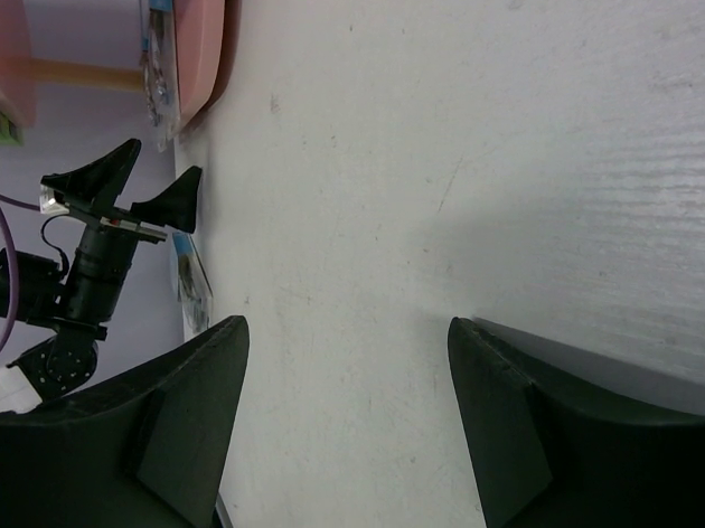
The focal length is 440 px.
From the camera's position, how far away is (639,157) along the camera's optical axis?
9.8cm

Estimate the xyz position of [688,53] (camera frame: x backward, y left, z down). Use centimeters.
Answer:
(-8.8, -6.8, -4.3)

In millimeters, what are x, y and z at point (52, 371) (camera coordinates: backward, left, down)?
(-454, 315, 113)

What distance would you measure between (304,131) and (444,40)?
0.397 feet

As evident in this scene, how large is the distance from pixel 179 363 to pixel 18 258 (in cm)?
46.6

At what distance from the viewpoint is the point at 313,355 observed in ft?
0.873

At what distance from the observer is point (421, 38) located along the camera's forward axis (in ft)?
0.525

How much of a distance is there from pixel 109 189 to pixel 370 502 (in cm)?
38.4

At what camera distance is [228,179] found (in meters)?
0.416

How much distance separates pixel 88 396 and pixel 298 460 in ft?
0.815

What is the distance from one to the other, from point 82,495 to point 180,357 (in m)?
0.042

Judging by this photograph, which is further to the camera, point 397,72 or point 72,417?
point 397,72

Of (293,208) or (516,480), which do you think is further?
(293,208)

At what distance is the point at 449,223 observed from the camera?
15.4 cm

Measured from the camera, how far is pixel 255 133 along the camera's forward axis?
0.335 m

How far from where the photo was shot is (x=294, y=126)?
26.8cm

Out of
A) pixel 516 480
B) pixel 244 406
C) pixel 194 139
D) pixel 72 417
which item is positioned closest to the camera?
pixel 72 417

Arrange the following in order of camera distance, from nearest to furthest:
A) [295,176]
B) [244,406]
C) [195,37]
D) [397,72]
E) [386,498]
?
[397,72] < [386,498] < [295,176] < [195,37] < [244,406]

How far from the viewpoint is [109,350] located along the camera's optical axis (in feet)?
2.422

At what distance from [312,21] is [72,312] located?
405mm

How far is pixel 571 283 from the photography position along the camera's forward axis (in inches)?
4.50

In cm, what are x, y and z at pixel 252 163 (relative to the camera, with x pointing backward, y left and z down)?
(-34.9, 7.9, -7.9)
